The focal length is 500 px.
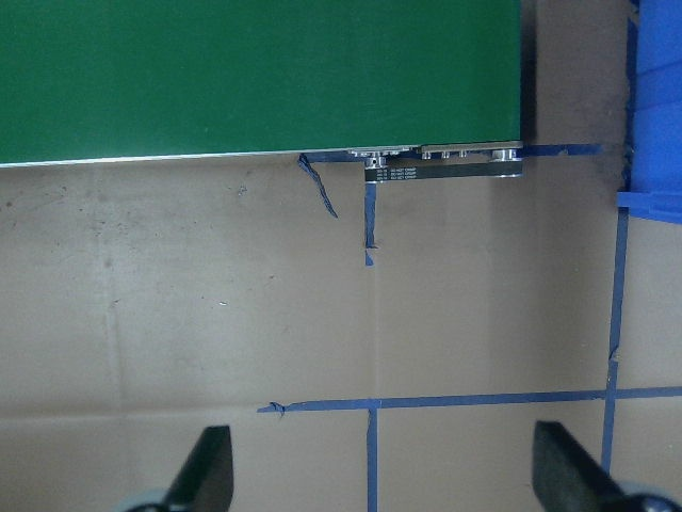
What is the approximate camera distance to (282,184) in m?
0.453

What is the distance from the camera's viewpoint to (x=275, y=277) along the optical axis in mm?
466

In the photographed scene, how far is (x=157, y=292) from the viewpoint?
1.527 feet

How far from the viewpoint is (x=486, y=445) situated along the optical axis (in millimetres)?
497

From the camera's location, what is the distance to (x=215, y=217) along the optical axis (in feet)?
1.495

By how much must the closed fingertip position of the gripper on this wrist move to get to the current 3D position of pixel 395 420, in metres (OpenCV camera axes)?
(0.040, 0.105, 0.331)

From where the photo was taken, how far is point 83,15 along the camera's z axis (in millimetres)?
363

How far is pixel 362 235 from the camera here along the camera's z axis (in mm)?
462

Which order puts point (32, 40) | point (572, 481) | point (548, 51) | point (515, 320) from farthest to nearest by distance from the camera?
point (515, 320) > point (548, 51) > point (32, 40) > point (572, 481)

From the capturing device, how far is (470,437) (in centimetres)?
49.5

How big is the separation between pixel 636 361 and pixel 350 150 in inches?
13.98

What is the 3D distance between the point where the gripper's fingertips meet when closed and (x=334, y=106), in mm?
275

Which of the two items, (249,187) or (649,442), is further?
(649,442)

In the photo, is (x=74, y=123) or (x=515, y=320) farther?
(x=515, y=320)

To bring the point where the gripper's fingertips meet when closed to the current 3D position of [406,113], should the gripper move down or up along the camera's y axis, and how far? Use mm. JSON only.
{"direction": "up", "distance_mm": 166}

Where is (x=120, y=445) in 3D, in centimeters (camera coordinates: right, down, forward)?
(-22.0, 18.7, 48.9)

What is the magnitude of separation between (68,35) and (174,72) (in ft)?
0.267

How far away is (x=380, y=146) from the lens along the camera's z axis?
14.88 inches

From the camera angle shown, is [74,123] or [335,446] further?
[335,446]

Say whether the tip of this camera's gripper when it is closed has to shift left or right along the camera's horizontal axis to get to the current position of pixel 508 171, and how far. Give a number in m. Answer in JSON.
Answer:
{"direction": "right", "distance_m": 0.116}

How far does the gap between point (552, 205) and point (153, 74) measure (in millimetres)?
359

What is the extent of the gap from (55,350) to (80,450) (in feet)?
0.344

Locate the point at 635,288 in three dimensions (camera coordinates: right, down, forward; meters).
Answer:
(0.281, 0.031, 0.476)

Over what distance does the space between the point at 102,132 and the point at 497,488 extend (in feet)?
1.607

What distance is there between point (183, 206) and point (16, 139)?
13.6 centimetres

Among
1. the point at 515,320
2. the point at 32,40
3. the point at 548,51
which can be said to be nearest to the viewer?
the point at 32,40

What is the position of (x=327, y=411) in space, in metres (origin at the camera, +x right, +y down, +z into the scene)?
(-0.015, 0.153, 0.488)
